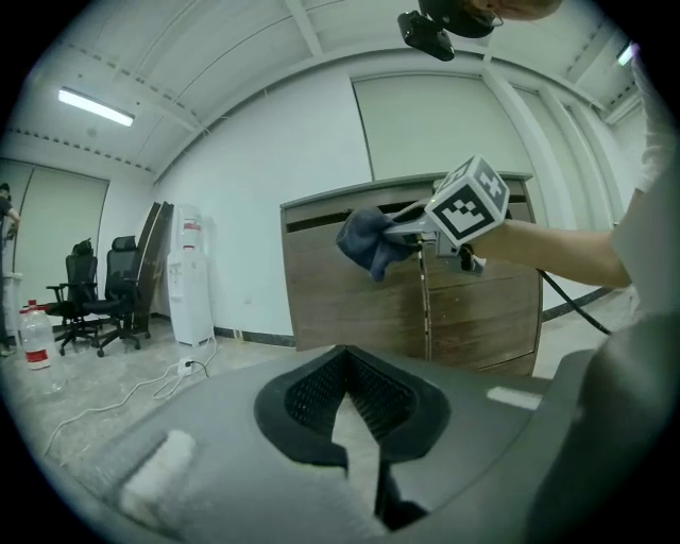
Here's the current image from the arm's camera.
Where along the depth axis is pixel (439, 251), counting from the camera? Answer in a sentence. Pixel (439, 251) lies at roughly 19.9cm from the camera.
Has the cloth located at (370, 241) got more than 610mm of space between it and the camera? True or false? false
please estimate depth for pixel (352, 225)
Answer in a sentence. Pixel (352, 225) appears at a camera distance of 25.9cm.
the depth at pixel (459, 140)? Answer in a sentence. Seen from the camera, pixel (459, 140) lies at a depth of 90.7cm.
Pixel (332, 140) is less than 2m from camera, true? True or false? true
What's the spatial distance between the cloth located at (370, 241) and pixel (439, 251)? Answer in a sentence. As the crow flies, the cloth located at (370, 241) to pixel (439, 251) is 11.0cm.
